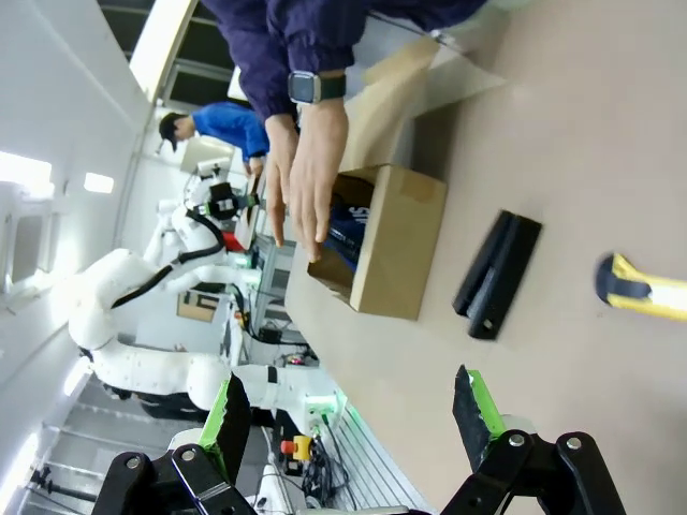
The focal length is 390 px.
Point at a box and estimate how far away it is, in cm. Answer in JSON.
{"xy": [406, 199], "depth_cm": 46.3}
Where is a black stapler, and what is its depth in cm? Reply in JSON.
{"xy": [487, 290], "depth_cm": 34.6}
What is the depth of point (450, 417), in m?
0.394
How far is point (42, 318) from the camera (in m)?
2.759
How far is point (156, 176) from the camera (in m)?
5.511
